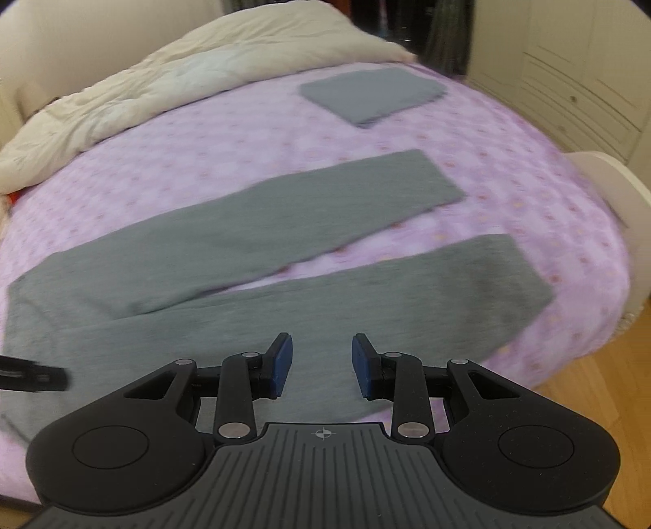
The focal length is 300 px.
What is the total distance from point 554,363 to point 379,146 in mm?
411

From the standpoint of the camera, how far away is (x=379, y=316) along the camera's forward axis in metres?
0.258

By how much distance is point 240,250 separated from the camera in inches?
13.03

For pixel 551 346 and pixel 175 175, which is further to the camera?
pixel 175 175

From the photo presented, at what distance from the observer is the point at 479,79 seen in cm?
149.4

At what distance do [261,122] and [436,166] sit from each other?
1.162 ft

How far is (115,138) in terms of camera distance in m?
0.638

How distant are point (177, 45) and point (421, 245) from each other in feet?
4.011

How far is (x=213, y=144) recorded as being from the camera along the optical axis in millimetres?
513

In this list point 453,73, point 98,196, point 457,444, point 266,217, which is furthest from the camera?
point 453,73

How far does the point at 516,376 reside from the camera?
0.236 meters

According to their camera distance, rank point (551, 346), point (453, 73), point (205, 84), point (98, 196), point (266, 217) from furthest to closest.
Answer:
1. point (453, 73)
2. point (205, 84)
3. point (98, 196)
4. point (266, 217)
5. point (551, 346)

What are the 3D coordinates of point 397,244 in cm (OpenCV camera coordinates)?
(8.5, -3.1, 33.7)

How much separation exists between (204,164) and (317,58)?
1.716 ft

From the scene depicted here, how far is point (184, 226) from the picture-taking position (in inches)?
14.23

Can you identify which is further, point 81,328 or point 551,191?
point 551,191

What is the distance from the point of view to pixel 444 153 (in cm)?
44.6

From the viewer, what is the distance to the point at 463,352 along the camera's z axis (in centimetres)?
23.3

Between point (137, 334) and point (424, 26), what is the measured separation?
270.7cm

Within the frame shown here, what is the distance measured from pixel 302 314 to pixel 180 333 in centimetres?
11.9

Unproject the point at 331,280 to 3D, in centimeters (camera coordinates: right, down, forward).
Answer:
(0.8, 0.9, 29.4)

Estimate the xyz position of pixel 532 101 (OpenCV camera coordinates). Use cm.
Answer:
(118.2, -96.0, 116.6)

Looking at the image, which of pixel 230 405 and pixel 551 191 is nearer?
pixel 230 405
